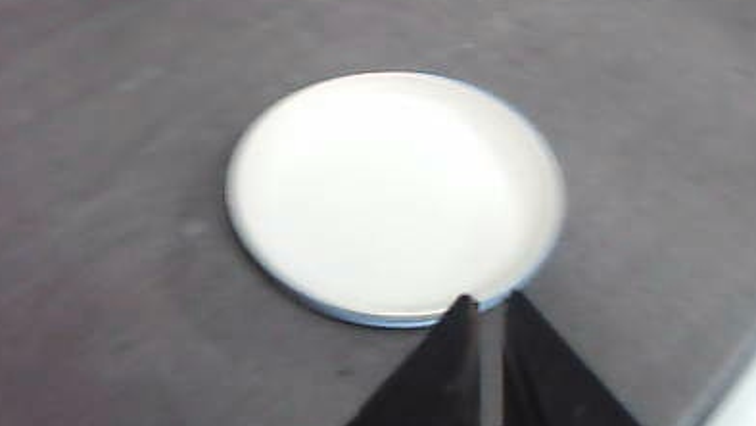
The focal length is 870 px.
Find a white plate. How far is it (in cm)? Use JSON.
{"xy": [390, 194], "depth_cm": 57.2}
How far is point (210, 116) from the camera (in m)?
0.606
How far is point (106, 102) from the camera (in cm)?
60.4
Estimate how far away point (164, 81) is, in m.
0.622
